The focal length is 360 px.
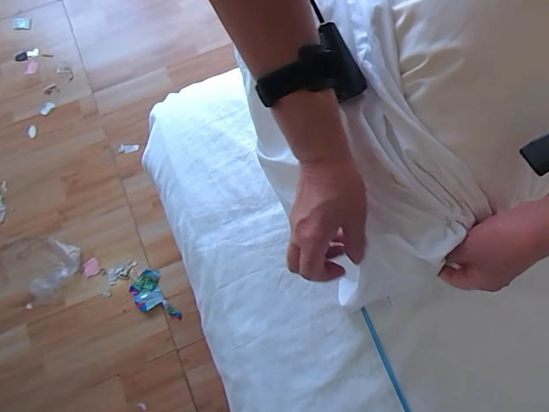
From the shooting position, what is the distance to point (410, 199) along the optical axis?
369mm

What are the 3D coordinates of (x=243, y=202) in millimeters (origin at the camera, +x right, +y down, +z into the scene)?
(-42, -5, 518)

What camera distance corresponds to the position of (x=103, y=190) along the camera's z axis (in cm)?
112.8

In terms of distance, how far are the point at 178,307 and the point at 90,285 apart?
0.854 feet

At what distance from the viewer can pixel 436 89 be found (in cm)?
32.4

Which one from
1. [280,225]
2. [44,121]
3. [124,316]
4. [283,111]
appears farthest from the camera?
[44,121]

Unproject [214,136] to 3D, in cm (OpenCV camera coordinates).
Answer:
(-8.6, -10.2, 54.3)

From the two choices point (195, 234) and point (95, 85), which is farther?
point (95, 85)

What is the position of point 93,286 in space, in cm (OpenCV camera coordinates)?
(-50.7, 22.8, 107.3)

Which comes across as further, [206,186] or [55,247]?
[55,247]

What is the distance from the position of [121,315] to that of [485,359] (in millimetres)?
932

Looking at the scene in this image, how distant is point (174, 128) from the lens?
1.880ft

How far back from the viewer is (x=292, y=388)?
45.8cm

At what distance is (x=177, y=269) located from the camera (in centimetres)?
106.3

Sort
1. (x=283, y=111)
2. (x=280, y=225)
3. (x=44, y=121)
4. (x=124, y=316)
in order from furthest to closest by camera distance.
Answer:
(x=44, y=121) → (x=124, y=316) → (x=280, y=225) → (x=283, y=111)

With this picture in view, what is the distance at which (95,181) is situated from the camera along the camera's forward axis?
1.15m

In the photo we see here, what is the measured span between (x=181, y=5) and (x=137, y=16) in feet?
0.52

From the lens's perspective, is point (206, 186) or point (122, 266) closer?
point (206, 186)

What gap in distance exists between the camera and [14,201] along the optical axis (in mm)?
1160

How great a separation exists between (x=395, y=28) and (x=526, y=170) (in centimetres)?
19.4

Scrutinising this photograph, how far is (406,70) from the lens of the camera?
13.23 inches

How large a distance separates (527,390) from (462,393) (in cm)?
8.5

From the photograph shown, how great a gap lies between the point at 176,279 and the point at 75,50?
0.86 m
